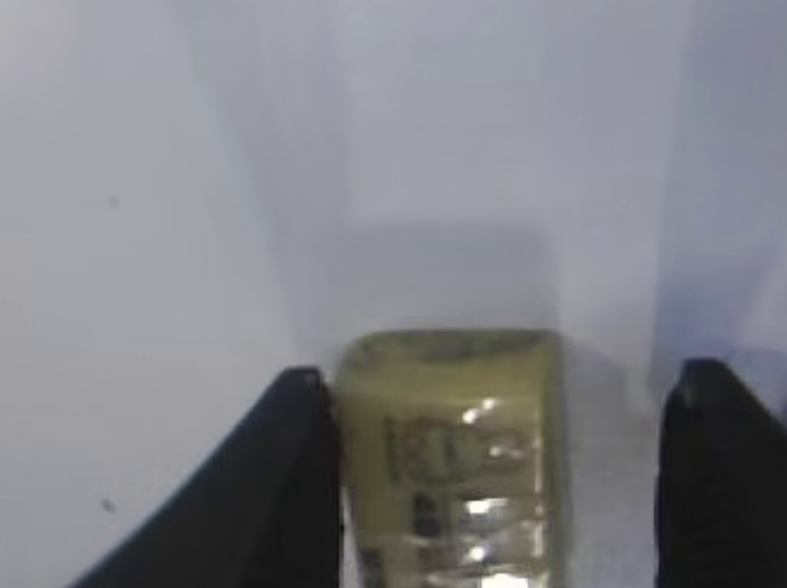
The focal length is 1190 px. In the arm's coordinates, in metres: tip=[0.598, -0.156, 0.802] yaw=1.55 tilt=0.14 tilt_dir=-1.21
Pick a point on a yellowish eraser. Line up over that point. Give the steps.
Yellowish eraser: pixel (451, 492)
Where the gripper would land: (490, 399)
Error right in the picture ≈ -0.003 m
Error up in the picture ≈ -0.007 m
Picture right, in the arm's axes = (cos(yaw), sin(yaw)) = (cos(1.55), sin(1.55)) = (0.021, 1.000)
Picture up, in the arm's axes = (-sin(yaw), cos(yaw)) = (-1.000, 0.021)
Move = error right × picture right + error up × picture up = -0.003 × (0.021, 1.000) + (-0.007) × (-1.000, 0.021) = (0.007, -0.003) m
Target = tip + move = (0.598, -0.156) + (0.007, -0.003) = (0.605, -0.159) m
Length of the move = √(0.007² + (-0.003)²) = 0.008 m
Lined up to begin with (within 0.02 m)? 0.008 < 0.02, so yes
